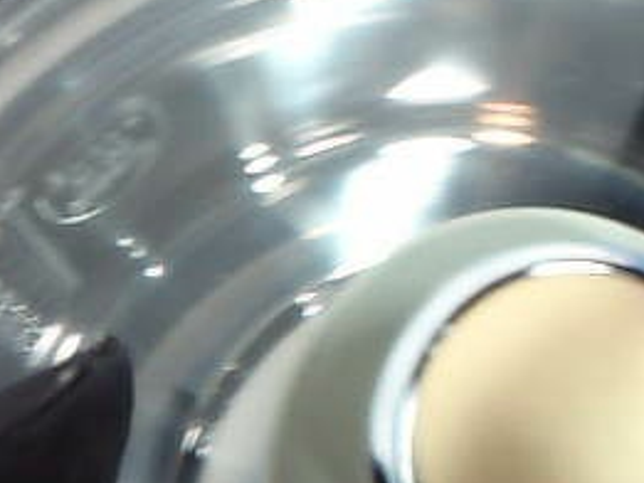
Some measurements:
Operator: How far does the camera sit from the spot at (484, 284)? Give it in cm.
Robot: About 12.9 cm from the camera.
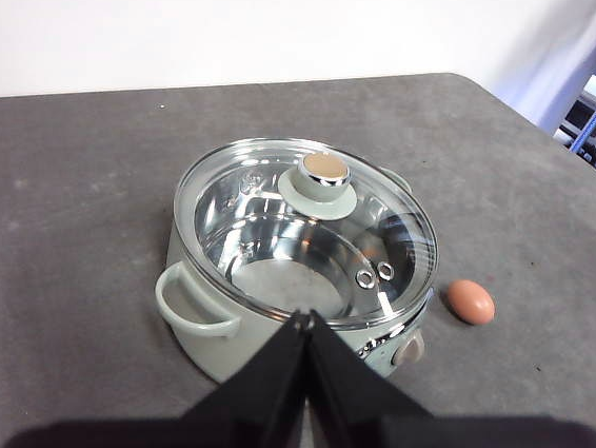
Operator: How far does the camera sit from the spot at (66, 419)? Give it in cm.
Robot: About 39.0 cm from the camera.
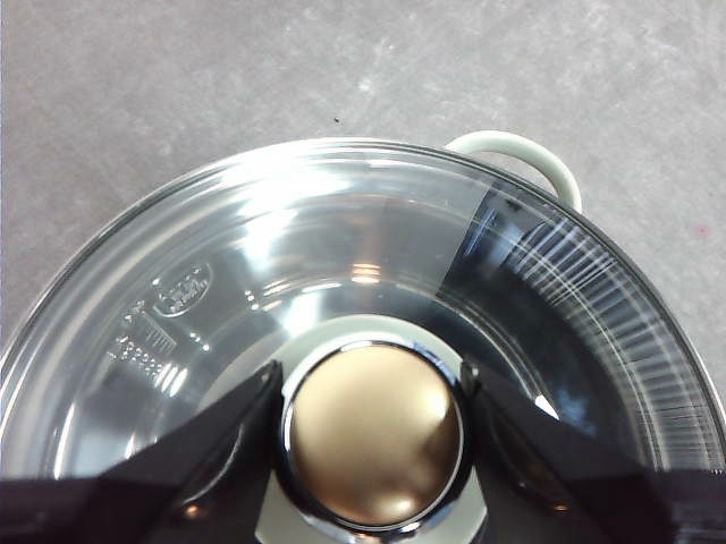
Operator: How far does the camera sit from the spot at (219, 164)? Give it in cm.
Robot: About 20.1 cm from the camera.
